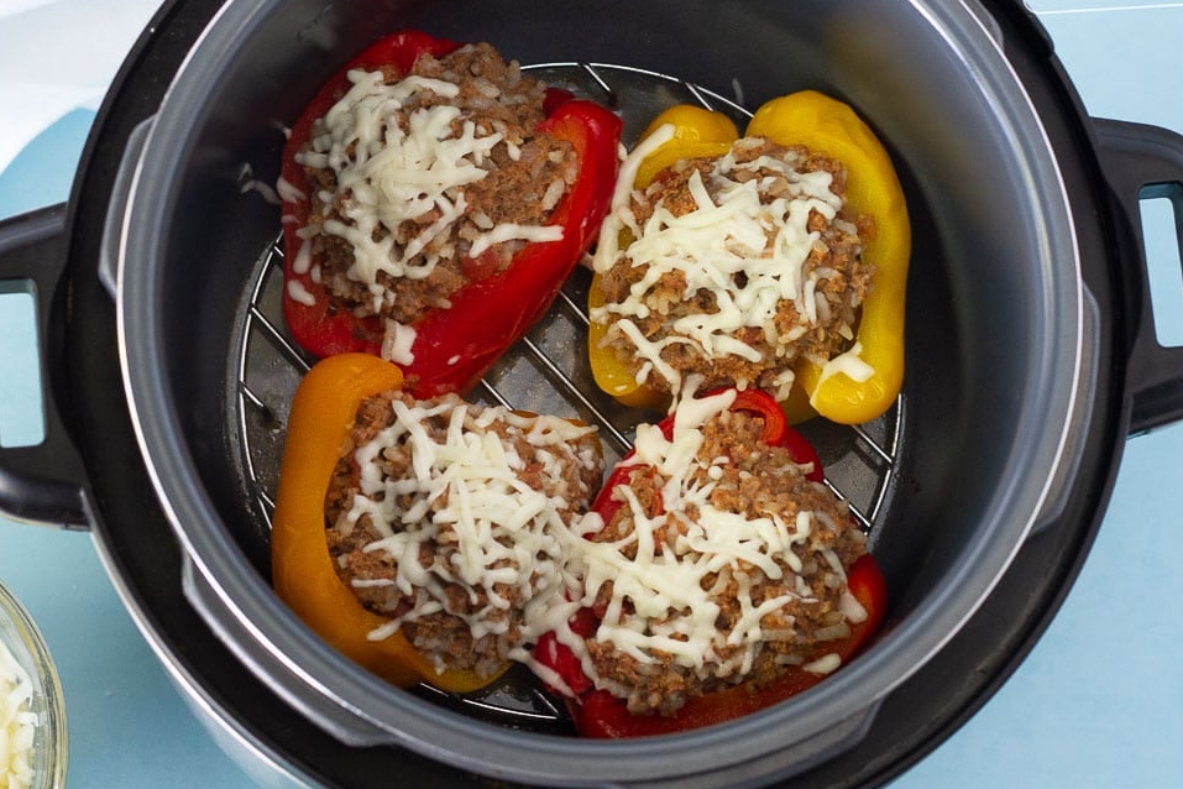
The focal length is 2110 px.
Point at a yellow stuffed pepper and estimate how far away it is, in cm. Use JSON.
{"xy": [878, 245], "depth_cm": 58.7}
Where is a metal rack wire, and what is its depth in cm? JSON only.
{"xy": [550, 343], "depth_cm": 62.3}
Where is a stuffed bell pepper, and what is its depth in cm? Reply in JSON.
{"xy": [435, 205], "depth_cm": 57.0}
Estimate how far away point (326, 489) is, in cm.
56.2
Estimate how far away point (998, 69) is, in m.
0.53
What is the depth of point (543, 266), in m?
0.59
